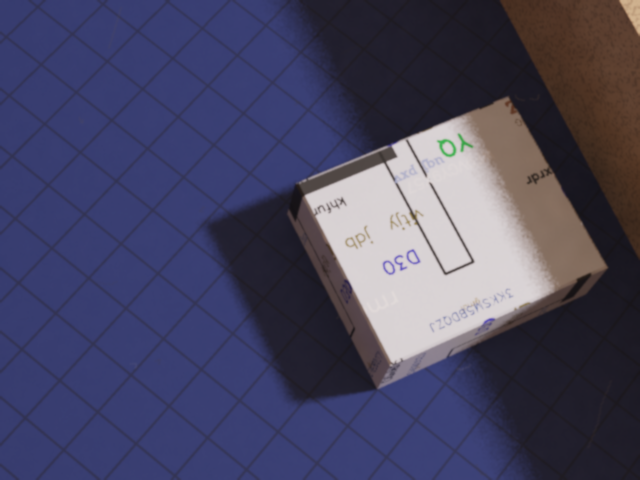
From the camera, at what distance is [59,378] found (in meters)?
0.495

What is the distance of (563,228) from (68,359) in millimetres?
166

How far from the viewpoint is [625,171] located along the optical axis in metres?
0.521

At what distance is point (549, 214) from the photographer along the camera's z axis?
50.6 cm

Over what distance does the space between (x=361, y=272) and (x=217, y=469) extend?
0.077m

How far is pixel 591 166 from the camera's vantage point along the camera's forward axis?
54.4cm

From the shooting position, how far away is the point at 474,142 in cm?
51.3

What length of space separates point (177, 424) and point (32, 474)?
48 mm

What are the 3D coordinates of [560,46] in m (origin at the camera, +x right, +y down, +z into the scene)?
(0.083, -0.067, 0.533)

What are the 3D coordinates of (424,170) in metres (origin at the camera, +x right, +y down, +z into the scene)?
(0.034, -0.023, 0.507)

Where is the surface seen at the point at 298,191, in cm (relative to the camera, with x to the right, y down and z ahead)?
(-0.7, -1.6, 50.1)

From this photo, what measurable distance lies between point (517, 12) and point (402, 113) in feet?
0.187

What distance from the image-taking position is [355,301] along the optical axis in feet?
1.606

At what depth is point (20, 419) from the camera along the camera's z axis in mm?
489

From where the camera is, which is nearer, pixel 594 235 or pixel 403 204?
pixel 403 204

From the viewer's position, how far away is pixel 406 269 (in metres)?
0.493

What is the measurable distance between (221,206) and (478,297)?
0.094 m

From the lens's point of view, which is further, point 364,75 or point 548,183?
point 364,75

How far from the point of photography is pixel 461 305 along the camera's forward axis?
49.1 centimetres

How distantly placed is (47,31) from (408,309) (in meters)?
0.163

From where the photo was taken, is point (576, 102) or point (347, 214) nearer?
point (347, 214)
